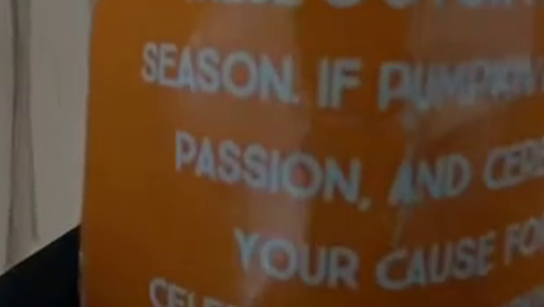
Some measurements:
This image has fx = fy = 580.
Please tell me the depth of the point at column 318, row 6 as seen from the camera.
2.0 inches

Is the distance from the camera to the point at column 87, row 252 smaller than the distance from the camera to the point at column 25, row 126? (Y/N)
Y

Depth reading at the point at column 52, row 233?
13.6 inches

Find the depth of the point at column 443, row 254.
2.2 inches

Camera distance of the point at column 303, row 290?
2.1 inches

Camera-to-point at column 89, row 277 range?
2.6 inches

